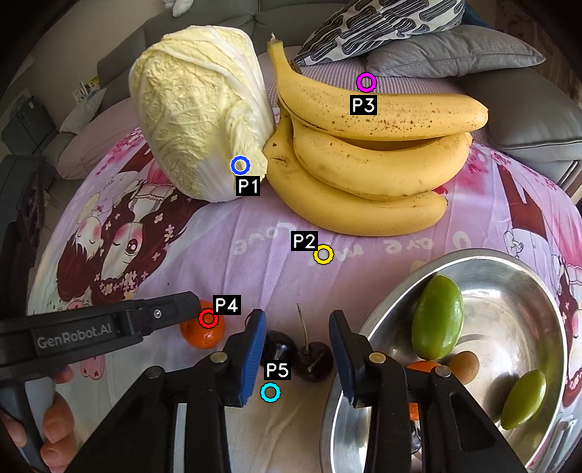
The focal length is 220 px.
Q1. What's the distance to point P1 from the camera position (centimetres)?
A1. 12.4 centimetres.

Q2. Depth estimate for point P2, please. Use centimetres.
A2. 18.1 centimetres.

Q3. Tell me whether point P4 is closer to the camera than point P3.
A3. Yes.

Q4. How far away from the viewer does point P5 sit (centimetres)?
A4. 14.0 centimetres.

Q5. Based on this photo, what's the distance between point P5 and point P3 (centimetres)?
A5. 47.3 centimetres.

